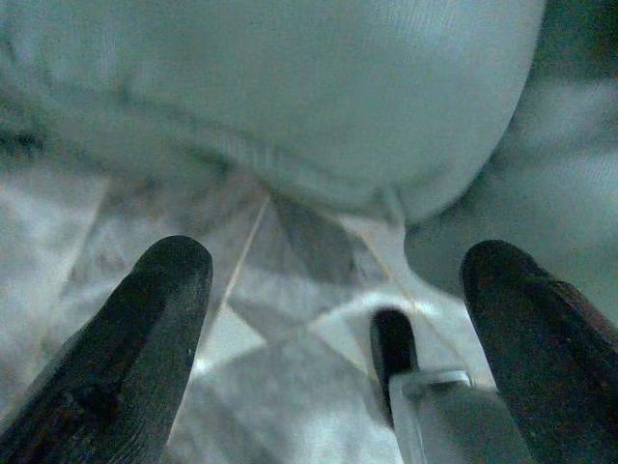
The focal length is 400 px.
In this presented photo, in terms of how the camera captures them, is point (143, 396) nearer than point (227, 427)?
Yes

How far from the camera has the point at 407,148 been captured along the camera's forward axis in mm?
143

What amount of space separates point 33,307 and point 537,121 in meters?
0.83

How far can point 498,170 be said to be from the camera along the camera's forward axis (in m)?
0.18

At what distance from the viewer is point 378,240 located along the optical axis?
25.33 inches

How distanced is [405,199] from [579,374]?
0.11m

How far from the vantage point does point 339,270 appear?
0.64 meters

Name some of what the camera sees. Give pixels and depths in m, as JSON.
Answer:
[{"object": "tiled floor", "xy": [281, 319], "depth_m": 0.646}]

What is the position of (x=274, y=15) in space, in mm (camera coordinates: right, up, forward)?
(-11, 63, 111)

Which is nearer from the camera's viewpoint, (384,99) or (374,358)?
(384,99)

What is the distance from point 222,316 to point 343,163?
55.6cm

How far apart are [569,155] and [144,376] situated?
185mm

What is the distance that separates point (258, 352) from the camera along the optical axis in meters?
0.65

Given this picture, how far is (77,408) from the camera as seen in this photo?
5.5 centimetres

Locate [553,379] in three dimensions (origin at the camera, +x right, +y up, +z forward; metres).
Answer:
(0.042, -0.025, 0.068)

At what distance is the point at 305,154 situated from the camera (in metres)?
0.15

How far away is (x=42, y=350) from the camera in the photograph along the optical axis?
70.0 cm

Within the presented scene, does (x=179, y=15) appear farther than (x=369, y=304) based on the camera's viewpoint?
No
